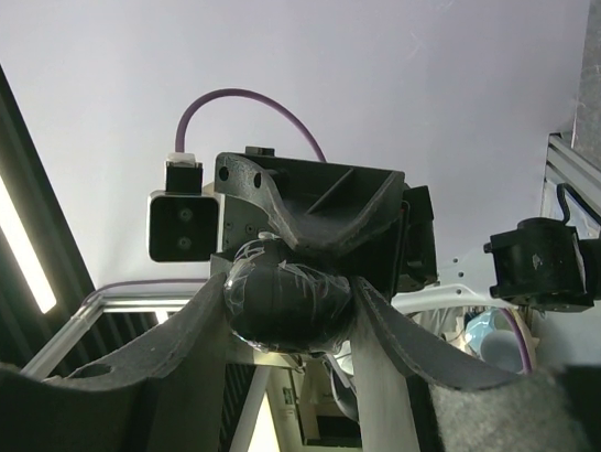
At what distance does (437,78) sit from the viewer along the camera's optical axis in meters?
0.664

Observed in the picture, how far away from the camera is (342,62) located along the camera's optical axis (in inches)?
26.53

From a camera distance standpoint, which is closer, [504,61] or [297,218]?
[297,218]

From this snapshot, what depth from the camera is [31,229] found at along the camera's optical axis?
2.206 metres

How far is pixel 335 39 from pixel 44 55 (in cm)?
50.8

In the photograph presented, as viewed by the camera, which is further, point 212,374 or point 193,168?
point 193,168

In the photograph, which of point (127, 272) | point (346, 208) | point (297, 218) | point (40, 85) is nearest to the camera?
point (297, 218)

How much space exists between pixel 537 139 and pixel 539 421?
29.91 inches

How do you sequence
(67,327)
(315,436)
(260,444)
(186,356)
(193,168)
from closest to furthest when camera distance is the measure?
(186,356), (193,168), (67,327), (260,444), (315,436)

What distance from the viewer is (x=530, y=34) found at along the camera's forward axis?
61.6 centimetres

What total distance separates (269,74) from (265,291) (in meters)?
0.635

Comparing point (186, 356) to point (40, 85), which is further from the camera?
point (40, 85)

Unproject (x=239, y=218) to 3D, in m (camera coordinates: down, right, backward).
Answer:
(-0.004, -0.035, -0.245)

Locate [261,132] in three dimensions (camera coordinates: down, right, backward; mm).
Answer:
(-162, -68, -748)

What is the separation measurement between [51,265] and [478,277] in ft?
8.028

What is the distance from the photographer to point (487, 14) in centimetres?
61.2

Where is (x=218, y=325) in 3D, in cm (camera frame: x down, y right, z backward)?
(2.2, -1.8, -9.6)

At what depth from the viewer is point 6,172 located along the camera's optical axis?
204.2 centimetres

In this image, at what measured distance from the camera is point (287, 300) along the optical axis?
123mm

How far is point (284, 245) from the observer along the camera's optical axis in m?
0.149

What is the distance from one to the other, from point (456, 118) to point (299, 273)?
25.28 inches

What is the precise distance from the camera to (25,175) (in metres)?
2.151
